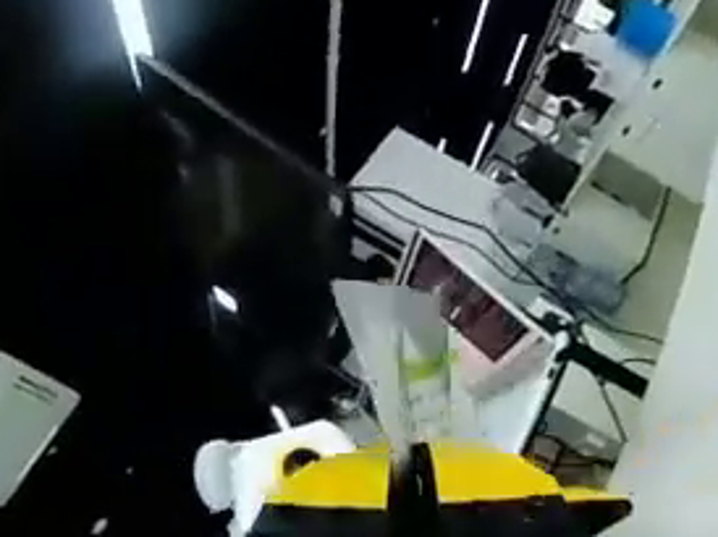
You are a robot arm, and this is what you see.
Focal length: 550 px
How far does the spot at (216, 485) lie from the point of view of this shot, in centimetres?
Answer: 26.0
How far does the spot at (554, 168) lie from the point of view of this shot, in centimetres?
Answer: 335.6
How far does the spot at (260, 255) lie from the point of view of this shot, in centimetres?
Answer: 85.5
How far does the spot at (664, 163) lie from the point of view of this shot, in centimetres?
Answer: 265.0
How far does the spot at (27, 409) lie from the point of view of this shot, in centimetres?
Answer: 239.6
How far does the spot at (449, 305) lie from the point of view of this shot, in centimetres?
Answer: 80.2
